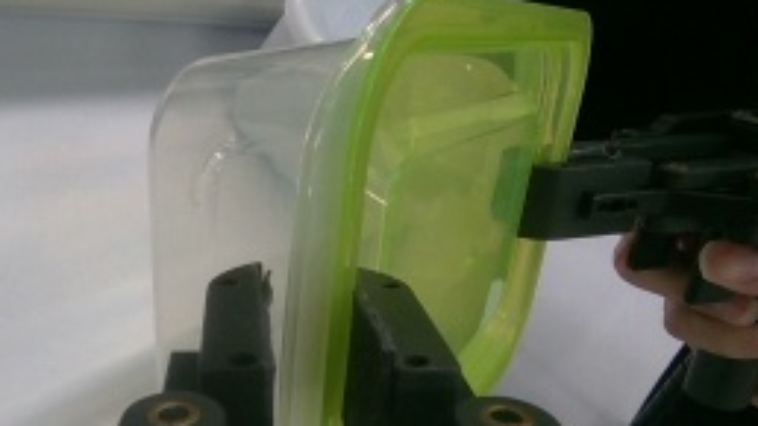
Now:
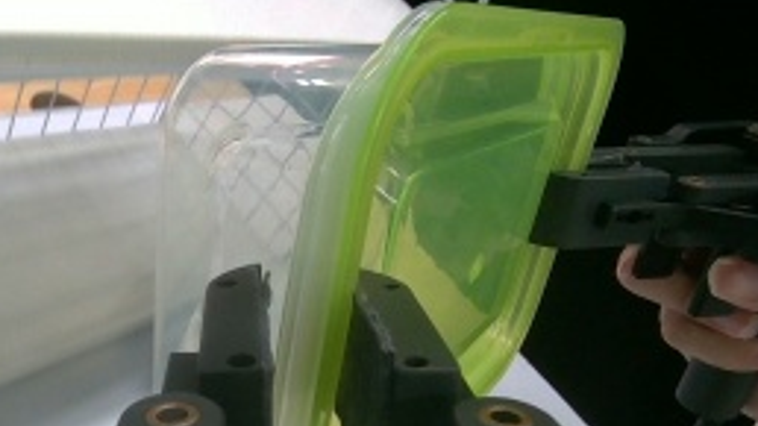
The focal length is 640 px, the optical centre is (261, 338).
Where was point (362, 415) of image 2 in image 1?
on the gripper
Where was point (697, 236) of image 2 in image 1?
moved
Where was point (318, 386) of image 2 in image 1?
moved
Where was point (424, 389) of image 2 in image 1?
on the gripper
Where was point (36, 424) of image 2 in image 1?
[103, 69]
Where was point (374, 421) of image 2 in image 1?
on the gripper
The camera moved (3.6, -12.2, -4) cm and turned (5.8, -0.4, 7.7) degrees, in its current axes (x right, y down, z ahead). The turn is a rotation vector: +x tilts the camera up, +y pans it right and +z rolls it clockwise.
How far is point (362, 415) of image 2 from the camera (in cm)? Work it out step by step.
In image 1: it moves with the camera, so can't triangulate
Depth by eye ~ 9.4 cm
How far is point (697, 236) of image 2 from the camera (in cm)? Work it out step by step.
In image 1: it moved, so can't triangulate
Depth by eye ~ 19.7 cm
